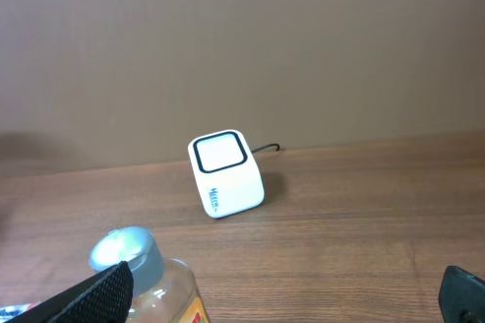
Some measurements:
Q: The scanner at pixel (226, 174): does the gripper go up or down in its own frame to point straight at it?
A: down
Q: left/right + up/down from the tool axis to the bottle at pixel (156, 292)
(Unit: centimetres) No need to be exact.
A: left 7 centimetres, down 6 centimetres
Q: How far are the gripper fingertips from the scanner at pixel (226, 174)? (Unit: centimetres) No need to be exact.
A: 37 centimetres
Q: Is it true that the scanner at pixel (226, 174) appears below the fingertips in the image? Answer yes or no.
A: no
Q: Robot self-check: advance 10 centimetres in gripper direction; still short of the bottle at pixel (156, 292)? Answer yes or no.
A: no
